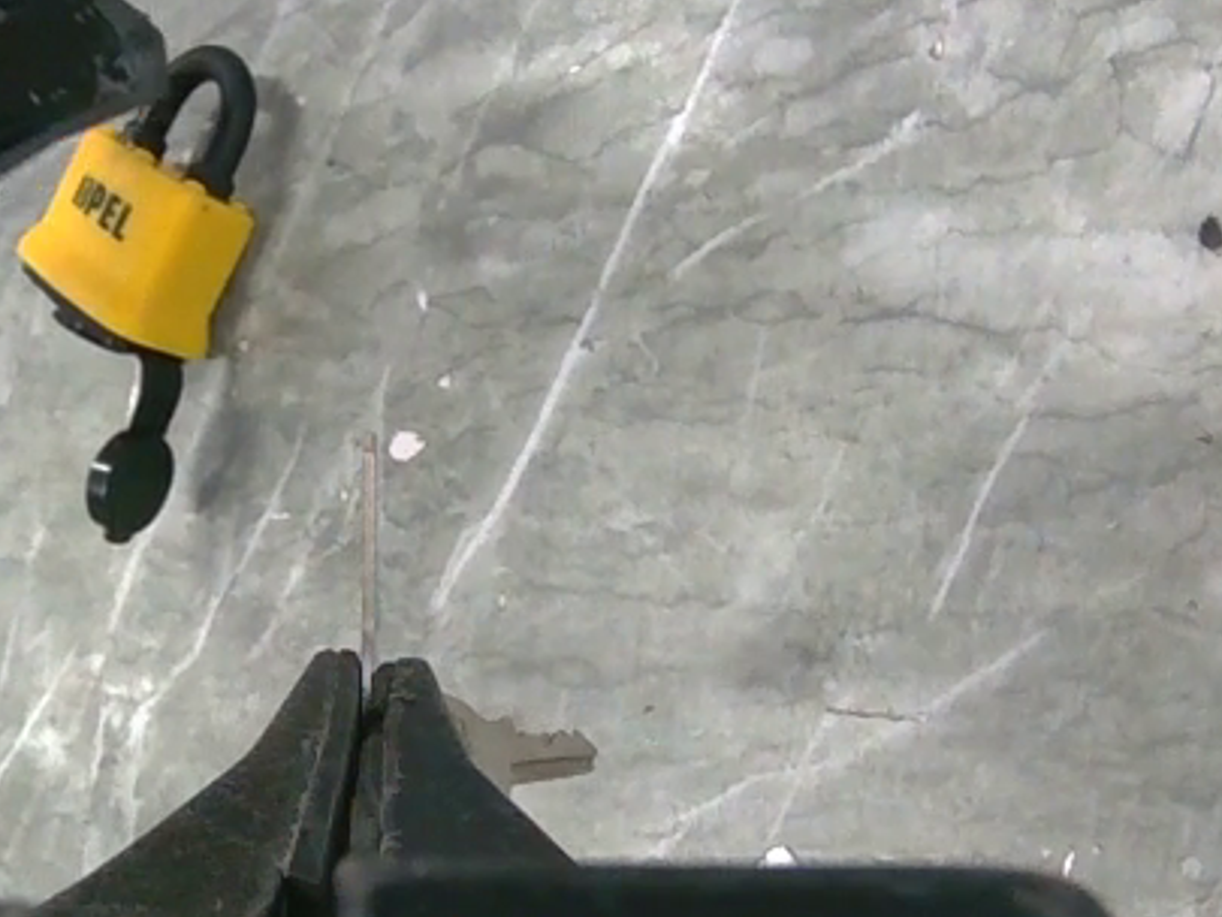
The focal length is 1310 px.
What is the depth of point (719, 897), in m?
0.034
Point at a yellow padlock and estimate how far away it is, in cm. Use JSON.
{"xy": [134, 248], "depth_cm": 27.2}
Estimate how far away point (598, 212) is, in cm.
23.4
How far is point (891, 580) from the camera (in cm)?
19.9
